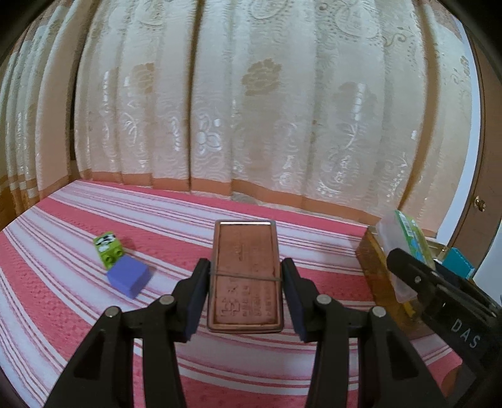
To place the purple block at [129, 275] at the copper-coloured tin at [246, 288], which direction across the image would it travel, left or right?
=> Right.
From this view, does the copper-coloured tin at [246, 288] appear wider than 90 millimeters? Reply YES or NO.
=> NO.
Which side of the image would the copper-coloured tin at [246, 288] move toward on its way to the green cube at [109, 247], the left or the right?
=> Left.
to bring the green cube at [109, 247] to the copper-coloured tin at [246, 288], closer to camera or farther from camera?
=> Closer.
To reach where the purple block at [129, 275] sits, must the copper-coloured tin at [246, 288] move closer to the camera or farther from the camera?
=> Farther.
